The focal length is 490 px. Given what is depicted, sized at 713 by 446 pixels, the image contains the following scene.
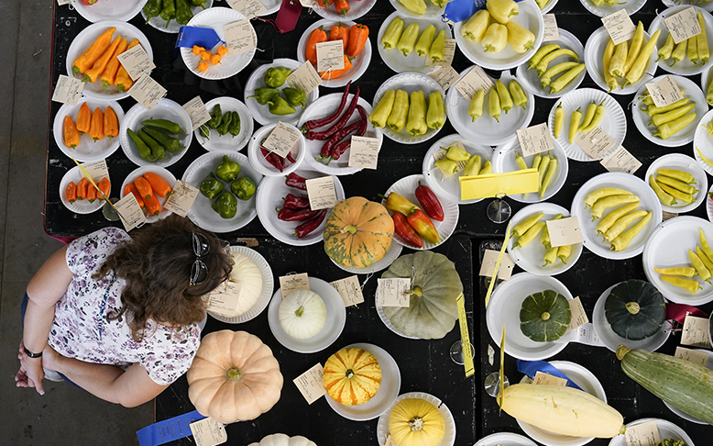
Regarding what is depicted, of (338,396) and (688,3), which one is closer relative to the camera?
(338,396)

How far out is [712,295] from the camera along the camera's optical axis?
8.80 feet

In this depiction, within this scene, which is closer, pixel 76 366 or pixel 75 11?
pixel 76 366

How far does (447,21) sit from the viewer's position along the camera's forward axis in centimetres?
291

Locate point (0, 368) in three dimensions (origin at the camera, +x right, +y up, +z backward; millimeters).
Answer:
(-2781, -1134, -3852)

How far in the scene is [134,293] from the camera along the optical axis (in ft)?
5.95

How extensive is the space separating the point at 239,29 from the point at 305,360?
6.27 ft

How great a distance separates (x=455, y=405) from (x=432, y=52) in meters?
1.95

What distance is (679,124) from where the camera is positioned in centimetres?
281

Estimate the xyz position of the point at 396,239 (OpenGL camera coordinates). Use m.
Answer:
(0.22, -0.09, -2.70)

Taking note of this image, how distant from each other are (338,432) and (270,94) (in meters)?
1.89

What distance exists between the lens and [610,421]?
2.41 metres

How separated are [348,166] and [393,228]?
0.47m

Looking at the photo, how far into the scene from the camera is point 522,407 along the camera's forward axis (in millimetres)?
2433

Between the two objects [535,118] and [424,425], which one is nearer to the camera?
[424,425]

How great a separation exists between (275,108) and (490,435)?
6.92 ft

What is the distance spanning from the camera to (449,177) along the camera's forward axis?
9.25 feet

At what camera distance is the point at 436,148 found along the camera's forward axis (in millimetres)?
2804

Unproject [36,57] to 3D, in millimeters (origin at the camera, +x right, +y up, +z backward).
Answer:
(-2727, 1408, -4205)

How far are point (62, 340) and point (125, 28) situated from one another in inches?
70.1

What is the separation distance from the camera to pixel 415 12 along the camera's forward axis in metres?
2.90
